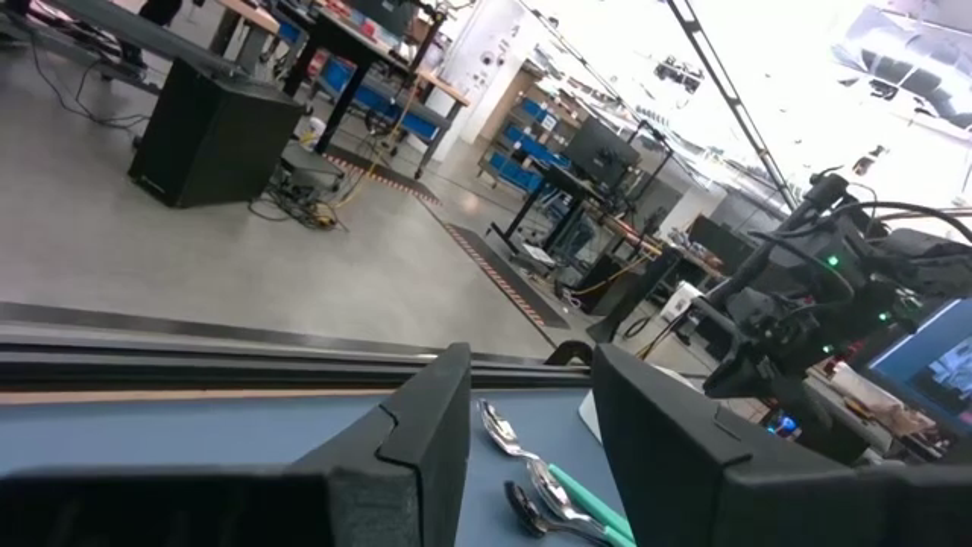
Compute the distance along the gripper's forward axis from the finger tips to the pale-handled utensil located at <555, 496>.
~21.5 centimeters
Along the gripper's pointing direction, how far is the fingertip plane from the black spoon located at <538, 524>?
~17.4 centimeters
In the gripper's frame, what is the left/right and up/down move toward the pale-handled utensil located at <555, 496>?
right 4.2 centimeters, down 24.3 centimeters
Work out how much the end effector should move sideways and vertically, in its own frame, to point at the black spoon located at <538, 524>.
right 2.4 centimeters, down 23.1 centimeters
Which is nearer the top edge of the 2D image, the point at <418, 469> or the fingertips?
the fingertips
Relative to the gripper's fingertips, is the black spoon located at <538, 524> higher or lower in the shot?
lower
